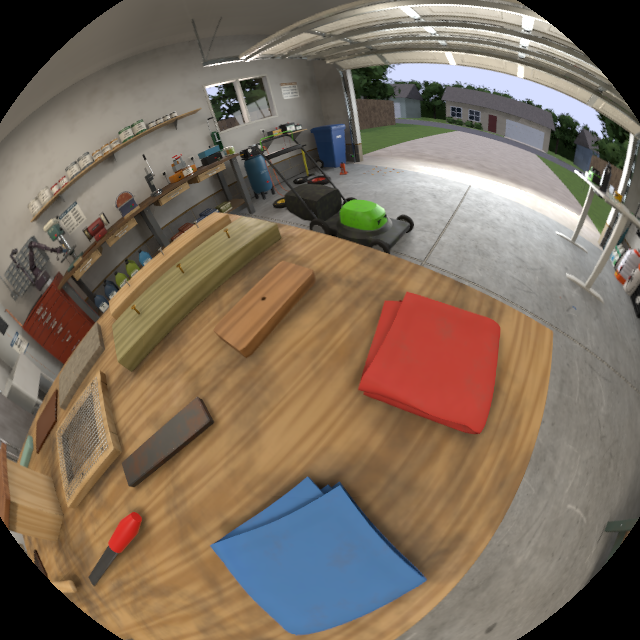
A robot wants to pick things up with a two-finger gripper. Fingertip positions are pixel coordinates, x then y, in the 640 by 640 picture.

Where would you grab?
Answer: [[157, 429], [172, 467]]

